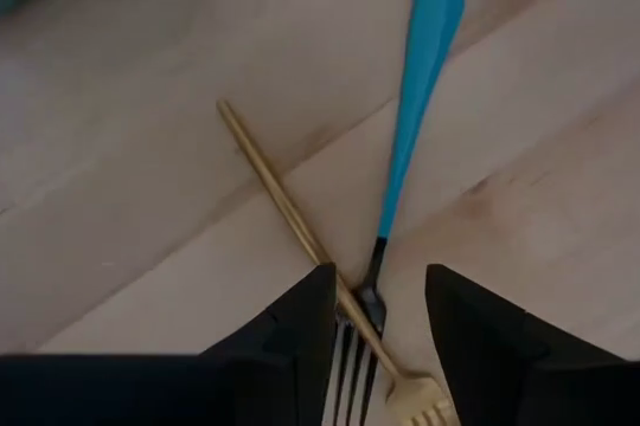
Q1. Reading this image like a line of Arabic text, which would you reach first, the gold fork at <280, 188> or the blue-handled fork at <410, 118>? Answer in JSON.
A1. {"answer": "the blue-handled fork"}

Q2. If a divider is placed between the blue-handled fork at <410, 118> and the gold fork at <280, 188>, on which side of it in the image does the gold fork at <280, 188> end up, right or left? Answer in JSON.
A2. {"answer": "left"}

Q3. If each object's y is its pixel distance from the top edge of the image, which is farther from zero, the blue-handled fork at <410, 118> or the gold fork at <280, 188>? Answer in JSON.
A3. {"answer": "the gold fork"}

